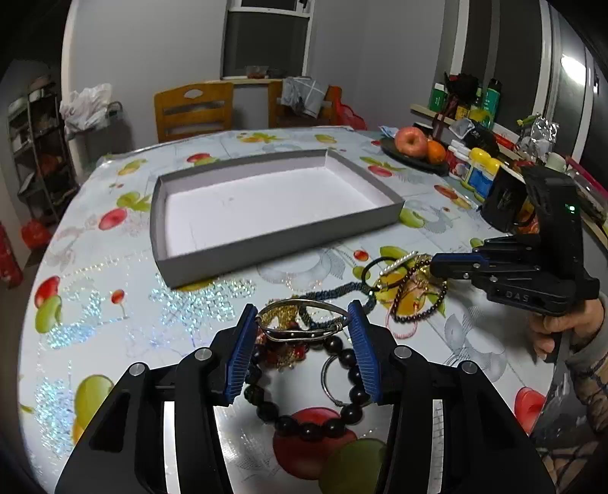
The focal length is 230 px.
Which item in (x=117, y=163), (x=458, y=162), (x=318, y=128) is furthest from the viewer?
(x=318, y=128)

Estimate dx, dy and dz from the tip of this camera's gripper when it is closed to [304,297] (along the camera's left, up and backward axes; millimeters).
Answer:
(0, -5, -67)

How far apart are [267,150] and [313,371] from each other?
453 mm

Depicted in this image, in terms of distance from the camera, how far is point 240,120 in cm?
118.1

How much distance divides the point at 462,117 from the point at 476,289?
3.107ft

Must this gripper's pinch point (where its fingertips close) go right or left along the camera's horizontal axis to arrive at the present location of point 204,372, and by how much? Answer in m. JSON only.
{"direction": "left", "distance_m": 0.034}

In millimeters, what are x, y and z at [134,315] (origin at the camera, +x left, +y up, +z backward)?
(151, -57, -162)

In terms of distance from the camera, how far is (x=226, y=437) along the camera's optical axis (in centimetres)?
10.8

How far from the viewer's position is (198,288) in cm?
19.5

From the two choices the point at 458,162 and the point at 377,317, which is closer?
the point at 377,317

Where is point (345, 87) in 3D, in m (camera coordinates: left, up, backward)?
(-0.272, 1.090, -1.268)

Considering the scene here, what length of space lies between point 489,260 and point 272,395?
0.22 meters

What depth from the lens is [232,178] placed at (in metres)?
0.34

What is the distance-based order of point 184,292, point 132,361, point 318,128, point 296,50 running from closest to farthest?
point 132,361 < point 184,292 < point 318,128 < point 296,50

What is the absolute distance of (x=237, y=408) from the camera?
0.12 metres

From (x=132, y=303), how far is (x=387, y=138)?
2.299 ft

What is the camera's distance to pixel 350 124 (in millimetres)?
1184

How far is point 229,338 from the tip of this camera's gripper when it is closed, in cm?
5.2

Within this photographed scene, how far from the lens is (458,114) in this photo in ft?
2.44

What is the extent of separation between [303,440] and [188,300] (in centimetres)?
14.6

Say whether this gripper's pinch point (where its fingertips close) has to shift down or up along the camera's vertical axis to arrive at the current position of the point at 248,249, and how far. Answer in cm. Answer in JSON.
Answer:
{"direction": "up", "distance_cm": 3.6}

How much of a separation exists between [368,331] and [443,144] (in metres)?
0.96

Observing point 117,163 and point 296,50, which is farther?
point 296,50

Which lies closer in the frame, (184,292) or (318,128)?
(184,292)

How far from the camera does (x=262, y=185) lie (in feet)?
1.12

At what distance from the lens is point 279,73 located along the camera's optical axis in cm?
105.2

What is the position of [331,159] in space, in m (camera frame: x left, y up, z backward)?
(-0.049, 0.162, -0.393)
